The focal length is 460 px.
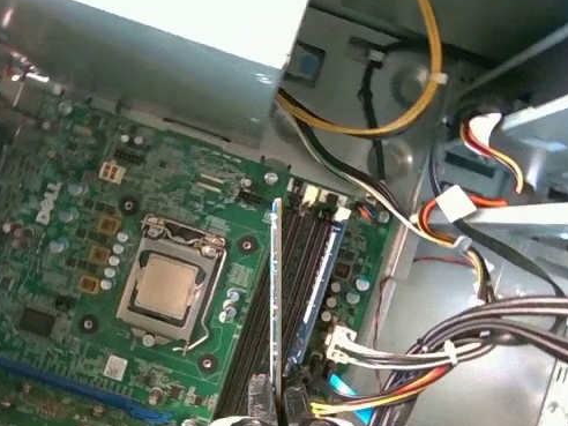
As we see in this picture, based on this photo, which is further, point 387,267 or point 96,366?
point 387,267

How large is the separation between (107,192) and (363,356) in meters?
0.173

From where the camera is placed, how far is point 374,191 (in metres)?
0.279

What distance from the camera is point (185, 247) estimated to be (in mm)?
268

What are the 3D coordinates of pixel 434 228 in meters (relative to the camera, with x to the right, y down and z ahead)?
(0.086, 0.009, 0.269)

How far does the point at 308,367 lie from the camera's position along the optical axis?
0.854 ft

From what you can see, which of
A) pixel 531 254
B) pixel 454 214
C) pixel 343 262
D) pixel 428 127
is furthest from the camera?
pixel 428 127

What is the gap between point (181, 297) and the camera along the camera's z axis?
0.870 feet

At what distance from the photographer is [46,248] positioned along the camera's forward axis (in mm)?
263

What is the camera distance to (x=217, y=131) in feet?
0.879

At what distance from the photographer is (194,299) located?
0.267 meters

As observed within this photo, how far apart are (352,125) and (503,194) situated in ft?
0.345

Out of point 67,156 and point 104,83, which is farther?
point 67,156

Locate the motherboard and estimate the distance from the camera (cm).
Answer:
(90, 281), 25.9 cm

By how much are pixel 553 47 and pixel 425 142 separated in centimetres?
9.8

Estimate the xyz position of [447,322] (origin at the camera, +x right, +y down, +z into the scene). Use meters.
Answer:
(0.084, 0.056, 0.241)

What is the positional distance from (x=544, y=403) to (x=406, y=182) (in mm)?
174

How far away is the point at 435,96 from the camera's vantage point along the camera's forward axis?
0.301 meters

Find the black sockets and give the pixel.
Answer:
(309, 270)
